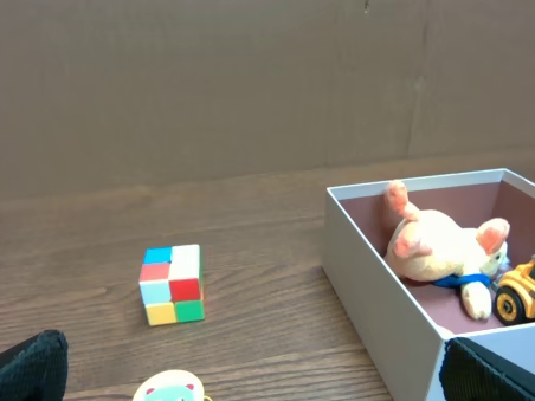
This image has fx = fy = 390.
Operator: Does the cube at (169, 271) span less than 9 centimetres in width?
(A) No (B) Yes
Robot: B
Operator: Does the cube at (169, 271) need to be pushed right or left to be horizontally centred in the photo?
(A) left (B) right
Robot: B
